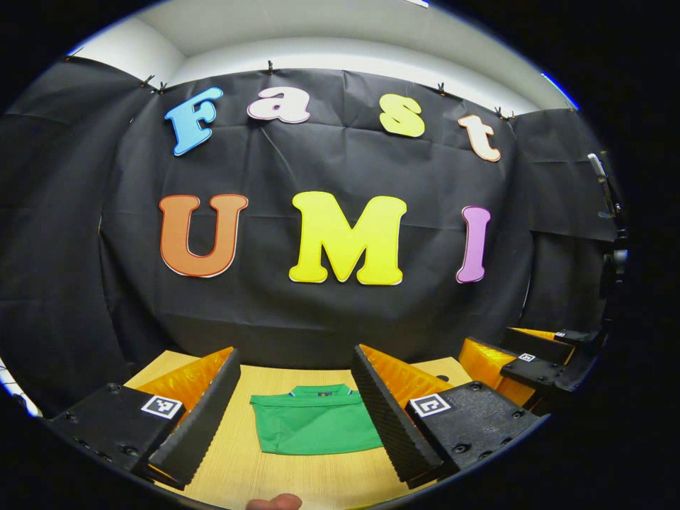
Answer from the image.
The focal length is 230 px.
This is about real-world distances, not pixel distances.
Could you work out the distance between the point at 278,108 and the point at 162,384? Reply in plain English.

Straight-line distance, the point at 278,108 to the point at 162,384: 0.856 metres.

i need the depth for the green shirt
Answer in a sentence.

The z-distance from the camera to the green shirt is 0.362 metres.

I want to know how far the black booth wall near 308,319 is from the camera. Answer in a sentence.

The camera sees the black booth wall near 308,319 at a depth of 0.606 metres.

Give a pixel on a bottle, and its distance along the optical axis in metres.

This photo doesn't show any bottle.

